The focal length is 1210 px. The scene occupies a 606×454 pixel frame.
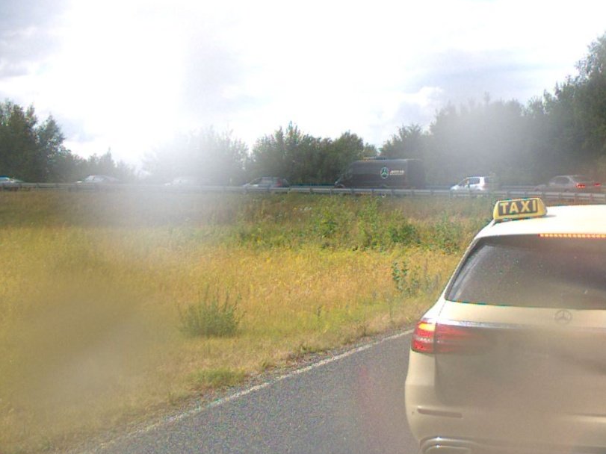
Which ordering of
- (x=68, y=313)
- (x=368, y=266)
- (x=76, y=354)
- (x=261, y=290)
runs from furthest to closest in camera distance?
(x=368, y=266) → (x=261, y=290) → (x=68, y=313) → (x=76, y=354)

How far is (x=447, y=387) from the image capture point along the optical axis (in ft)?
19.1

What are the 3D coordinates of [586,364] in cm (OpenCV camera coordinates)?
(133, 62, 558)

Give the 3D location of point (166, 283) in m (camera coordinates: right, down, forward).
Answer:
(-2.25, 0.89, 20.22)

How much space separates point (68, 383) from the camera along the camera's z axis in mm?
10974

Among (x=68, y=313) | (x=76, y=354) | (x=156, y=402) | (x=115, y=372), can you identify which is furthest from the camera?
(x=68, y=313)

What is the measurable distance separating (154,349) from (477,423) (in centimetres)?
812

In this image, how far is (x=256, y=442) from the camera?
7778 millimetres

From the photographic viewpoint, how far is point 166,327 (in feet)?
50.5

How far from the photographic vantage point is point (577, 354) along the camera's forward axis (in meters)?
5.53

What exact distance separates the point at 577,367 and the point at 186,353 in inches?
306

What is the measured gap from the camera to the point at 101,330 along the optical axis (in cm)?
1487

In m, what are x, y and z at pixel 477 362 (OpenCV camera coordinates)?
(0.83, 0.61, 5.68)

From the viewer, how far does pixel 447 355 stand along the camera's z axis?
5818 mm

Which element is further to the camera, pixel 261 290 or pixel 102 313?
pixel 261 290

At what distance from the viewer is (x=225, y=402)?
940 centimetres

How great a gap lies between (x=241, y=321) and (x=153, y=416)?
5.83 metres

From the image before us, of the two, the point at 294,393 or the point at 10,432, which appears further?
the point at 294,393

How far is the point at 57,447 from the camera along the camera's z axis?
25.7ft

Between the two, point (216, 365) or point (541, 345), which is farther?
point (216, 365)

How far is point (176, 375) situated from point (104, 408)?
1.89m

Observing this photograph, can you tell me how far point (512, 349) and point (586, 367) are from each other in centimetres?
36

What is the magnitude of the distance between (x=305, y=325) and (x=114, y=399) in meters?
5.30
